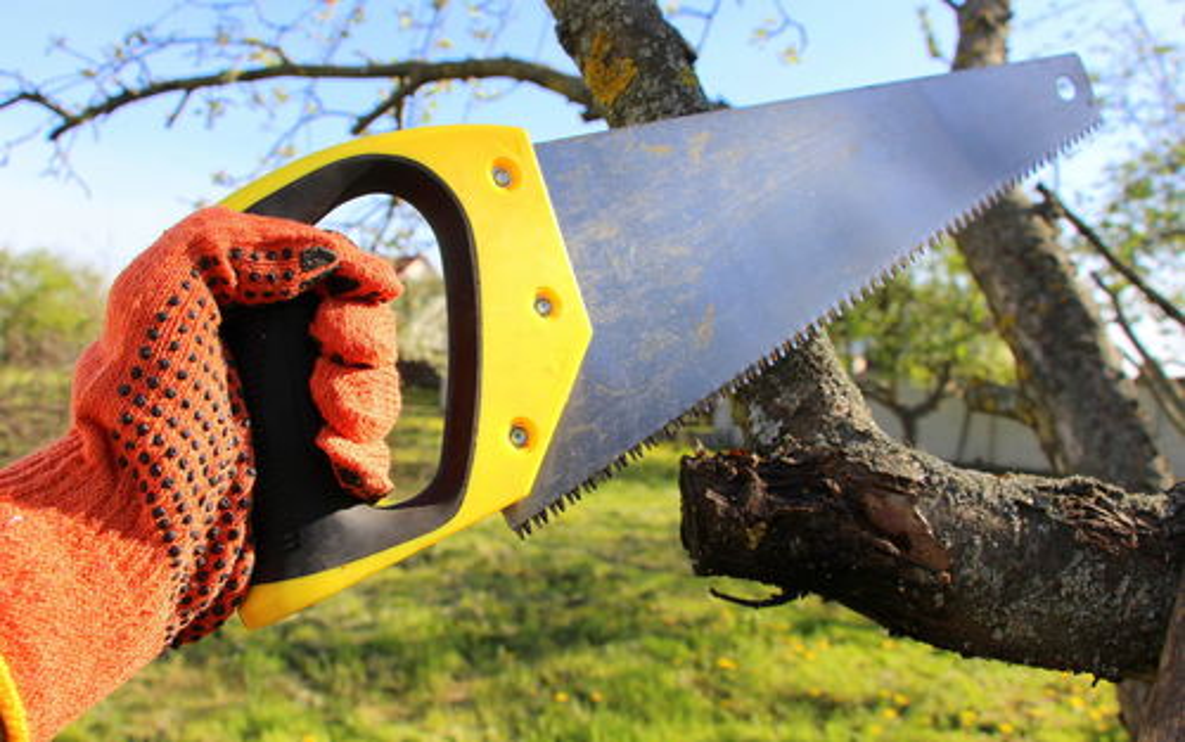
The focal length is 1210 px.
Tell me if the yellow saw handle seen at column 484, row 359 is wider than 0.32 meters.
A) Yes B) No
Answer:
B) No
Tell me if the black rubber grip seen at column 290, row 406 is wider than 0.2 meters.
A) No B) Yes
Answer:
A) No
how long is the saw blade seen at column 766, row 235 actually, not in the image
A) 1.070 meters B) 0.159 meters C) 0.300 meters D) 0.566 meters
Answer:
C) 0.300 meters
How long is the black rubber grip seen at column 290, row 406 in reality?
A) 0.143 meters B) 0.078 meters
Answer:
A) 0.143 meters
How big is the serrated edge of saw seen at column 802, row 335 along its longest side?
A) 0.287 meters B) 0.152 meters
Answer:
A) 0.287 meters
What is the depth value of the yellow saw handle seen at column 484, row 359?
A) 0.876 meters B) 0.220 meters C) 0.439 meters D) 1.746 meters
Answer:
C) 0.439 meters
Estimate the distance from the camera to the serrated edge of saw seen at column 802, row 335.
A) 0.269 meters B) 1.688 meters C) 0.915 meters D) 0.496 meters
Answer:
D) 0.496 meters
Range to the hand saw seen at column 615, row 285?
A) 0.325 meters B) 0.474 meters
Answer:
B) 0.474 meters
